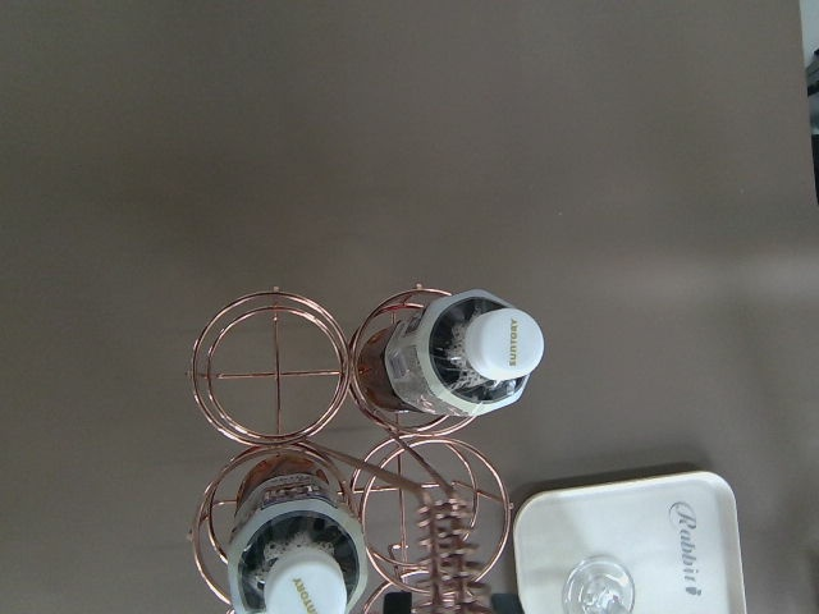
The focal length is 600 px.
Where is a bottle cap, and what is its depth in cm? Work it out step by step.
Location: (504, 338)
Endpoints: (465, 344), (543, 344)
Size in the image = 543 - 465 = 78 px
Real size ≈ 3.7 cm
Distance from the camera = focal length × real size / size in the image = 600 × 3.7 / 78 = 28.5 cm
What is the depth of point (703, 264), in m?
0.568
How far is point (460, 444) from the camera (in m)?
0.520
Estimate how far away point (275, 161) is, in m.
0.507
